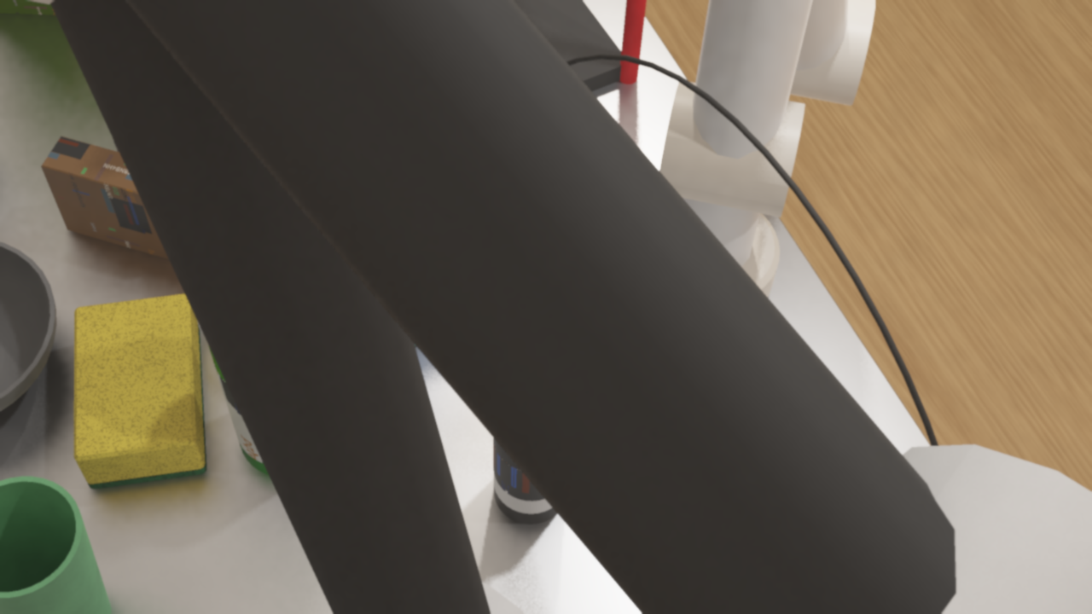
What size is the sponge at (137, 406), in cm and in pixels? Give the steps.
True size ≈ 11.4 cm
Opposite edges: (132, 300), (141, 482)
Size in pixels = √((141 − 132)² + (482 − 300)²) = 182 px
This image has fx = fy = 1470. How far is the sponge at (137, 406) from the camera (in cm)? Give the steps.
Distance = focal length × true size ÷ size in pixels = 1470 × 11.4 ÷ 182 = 92.1 cm
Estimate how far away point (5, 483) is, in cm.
76.3
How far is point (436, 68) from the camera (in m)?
0.289
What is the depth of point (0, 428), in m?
0.909
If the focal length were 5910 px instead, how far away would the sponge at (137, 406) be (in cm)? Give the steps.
Distance = focal length × true size ÷ size in pixels = 5910 × 11.4 ÷ 182 = 370.2 cm
